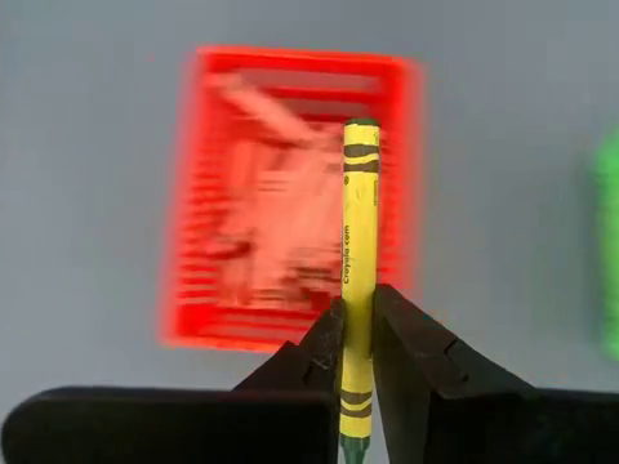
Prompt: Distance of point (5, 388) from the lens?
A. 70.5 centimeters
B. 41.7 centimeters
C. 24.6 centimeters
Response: C

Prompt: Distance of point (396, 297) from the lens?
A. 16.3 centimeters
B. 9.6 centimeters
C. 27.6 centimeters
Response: B

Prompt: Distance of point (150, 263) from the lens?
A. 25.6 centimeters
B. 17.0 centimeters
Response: A

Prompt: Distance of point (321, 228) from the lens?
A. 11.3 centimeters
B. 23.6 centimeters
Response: B

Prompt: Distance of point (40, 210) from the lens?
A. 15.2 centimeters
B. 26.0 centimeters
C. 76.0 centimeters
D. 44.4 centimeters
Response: B

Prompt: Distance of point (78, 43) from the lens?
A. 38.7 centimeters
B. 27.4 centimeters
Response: B

